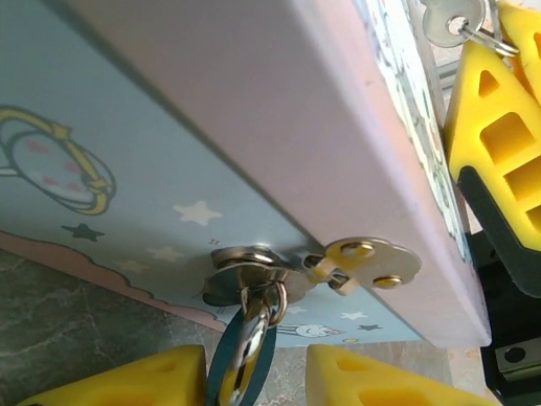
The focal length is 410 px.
Question: 10cm: is pixel x=249, y=360 farther than that from the camera? Reply YES or NO.
Answer: NO

Question: 10cm: is the pale blue square tin seen at x=130, y=117 farther than that from the camera? Reply YES or NO.
Answer: NO

Question: 19cm: is the tiny dark blue-teal padlock seen at x=234, y=374 farther than that from the camera? Reply YES or NO.
Answer: NO

